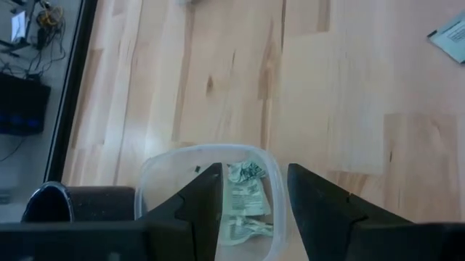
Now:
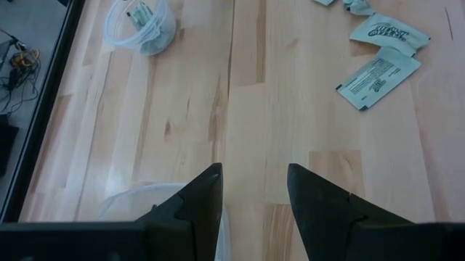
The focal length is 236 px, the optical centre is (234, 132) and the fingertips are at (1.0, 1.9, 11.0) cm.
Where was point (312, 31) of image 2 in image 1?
out of view
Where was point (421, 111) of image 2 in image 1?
out of view
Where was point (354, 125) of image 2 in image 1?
[449, 82]
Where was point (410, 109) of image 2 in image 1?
out of view
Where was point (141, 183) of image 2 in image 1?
[182, 144]
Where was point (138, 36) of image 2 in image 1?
out of view
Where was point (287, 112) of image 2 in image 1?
[357, 66]
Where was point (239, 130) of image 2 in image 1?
[295, 88]
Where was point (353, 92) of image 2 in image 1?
[454, 40]
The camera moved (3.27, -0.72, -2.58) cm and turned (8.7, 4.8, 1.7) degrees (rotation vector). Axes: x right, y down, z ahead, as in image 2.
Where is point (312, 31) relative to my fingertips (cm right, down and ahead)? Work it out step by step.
In image 1: out of view, so can't triangulate
Depth ~ 25.3 cm
Right of the camera ~ 8.4 cm
Down from the camera ~ -11.0 cm
From the fingertips = (right, down, depth) - fingertips = (8.4, -11.0, 25.3) - (1.0, 1.9, 11.0) = (7.4, -12.9, 14.3) cm
Would the fingertips close on that exact spot? no
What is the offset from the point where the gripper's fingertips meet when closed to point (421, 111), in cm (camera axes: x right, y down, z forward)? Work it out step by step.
In image 1: out of view, so can't triangulate
Depth ~ 19.1 cm
Right of the camera ~ 15.3 cm
Down from the camera ~ -1.8 cm
From the fingertips = (right, down, depth) - fingertips = (15.3, -1.8, 19.1) - (1.0, 1.9, 11.0) = (14.3, -3.7, 8.1) cm
Would the fingertips close on that exact spot? no
